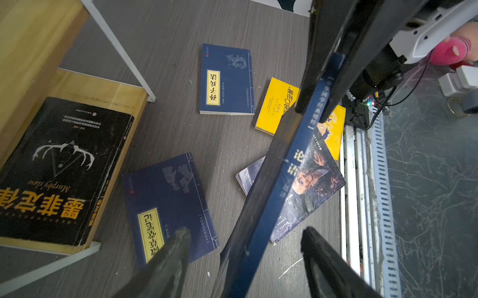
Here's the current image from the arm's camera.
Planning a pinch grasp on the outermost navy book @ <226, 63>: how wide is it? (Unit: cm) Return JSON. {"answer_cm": 12.9}
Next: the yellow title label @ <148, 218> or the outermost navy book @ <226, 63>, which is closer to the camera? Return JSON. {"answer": "yellow title label"}
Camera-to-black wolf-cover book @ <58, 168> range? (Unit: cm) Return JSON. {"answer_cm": 27.2}
